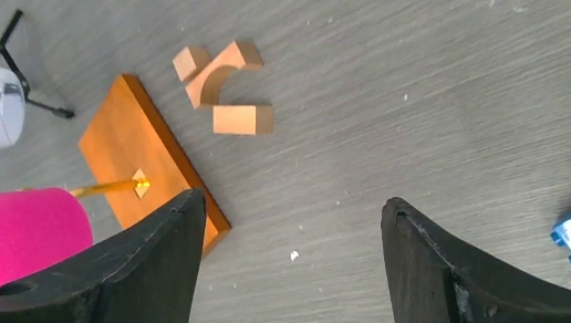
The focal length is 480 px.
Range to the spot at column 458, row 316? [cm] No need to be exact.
about 8 centimetres
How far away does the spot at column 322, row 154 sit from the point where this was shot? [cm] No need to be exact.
about 40 centimetres
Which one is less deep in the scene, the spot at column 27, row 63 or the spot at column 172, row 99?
the spot at column 172, row 99
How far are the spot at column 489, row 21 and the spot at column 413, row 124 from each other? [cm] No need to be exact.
about 9 centimetres
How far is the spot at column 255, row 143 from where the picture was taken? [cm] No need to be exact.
about 44 centimetres
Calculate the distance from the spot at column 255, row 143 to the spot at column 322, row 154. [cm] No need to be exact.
about 7 centimetres
